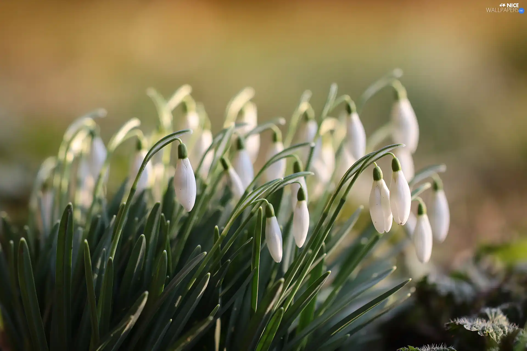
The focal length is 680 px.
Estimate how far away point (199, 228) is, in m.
0.298
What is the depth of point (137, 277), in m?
0.272
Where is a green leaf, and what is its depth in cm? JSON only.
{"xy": [90, 294], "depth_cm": 24.5}
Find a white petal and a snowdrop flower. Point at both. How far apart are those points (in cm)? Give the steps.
White petal: pixel (400, 198), depth ≈ 25.2 cm
Snowdrop flower: pixel (184, 179), depth ≈ 25.2 cm
Difference in the image plane ≈ 8.1 cm
Depth difference = 25.2 - 25.2 = 0.0 cm
Straight-line distance = sqrt(difference in the image plane^2 + depth difference^2) = sqrt(8.1^2 + 0.0^2) = 8.1 cm
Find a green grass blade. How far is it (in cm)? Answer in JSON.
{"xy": [256, 260], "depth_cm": 25.1}
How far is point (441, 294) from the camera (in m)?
0.356
